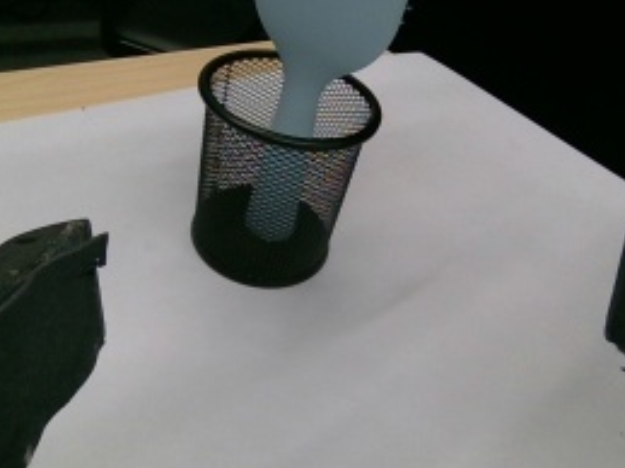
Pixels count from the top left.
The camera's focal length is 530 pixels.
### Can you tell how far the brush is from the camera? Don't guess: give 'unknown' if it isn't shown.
around 0.243 m

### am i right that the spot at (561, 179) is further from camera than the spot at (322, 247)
yep

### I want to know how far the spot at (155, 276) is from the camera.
around 0.280 m

